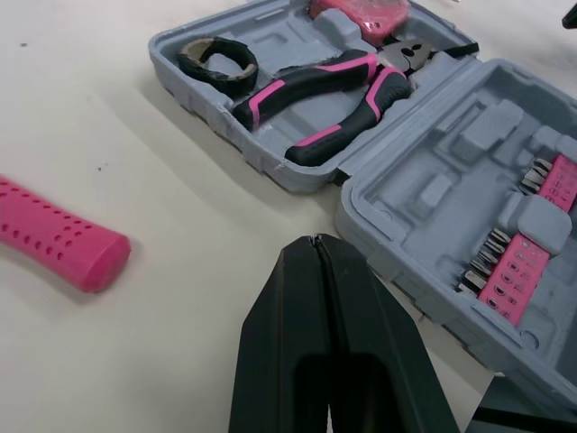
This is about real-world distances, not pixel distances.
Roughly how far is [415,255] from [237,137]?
96 mm

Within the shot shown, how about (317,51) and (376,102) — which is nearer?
(376,102)

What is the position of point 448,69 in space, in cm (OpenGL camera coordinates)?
(10.7, 9.8, -23.5)

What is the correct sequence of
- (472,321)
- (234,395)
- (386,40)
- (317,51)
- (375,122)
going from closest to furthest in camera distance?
(234,395) < (472,321) < (375,122) < (317,51) < (386,40)

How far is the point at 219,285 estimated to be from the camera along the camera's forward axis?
140 mm

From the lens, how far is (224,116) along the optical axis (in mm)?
164

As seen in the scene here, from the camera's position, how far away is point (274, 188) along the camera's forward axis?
0.559 feet

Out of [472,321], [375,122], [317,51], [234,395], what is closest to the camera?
[234,395]

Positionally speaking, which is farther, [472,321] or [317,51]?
[317,51]

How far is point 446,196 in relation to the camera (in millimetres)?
177

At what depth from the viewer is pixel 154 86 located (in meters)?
0.201

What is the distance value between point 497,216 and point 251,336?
15.8cm

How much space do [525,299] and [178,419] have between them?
5.32 inches

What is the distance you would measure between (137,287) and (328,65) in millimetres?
155

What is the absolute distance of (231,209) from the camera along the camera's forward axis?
162 millimetres

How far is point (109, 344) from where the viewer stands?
0.403 feet

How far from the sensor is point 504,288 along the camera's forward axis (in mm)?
140

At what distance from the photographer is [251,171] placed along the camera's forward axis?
174 millimetres

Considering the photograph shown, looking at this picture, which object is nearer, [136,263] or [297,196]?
[136,263]

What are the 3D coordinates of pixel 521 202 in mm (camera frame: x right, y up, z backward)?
(115, 7, -173)

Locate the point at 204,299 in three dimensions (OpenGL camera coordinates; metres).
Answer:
(-0.032, -0.031, -0.136)

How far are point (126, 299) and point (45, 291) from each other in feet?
0.092

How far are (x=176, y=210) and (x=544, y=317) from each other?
161mm
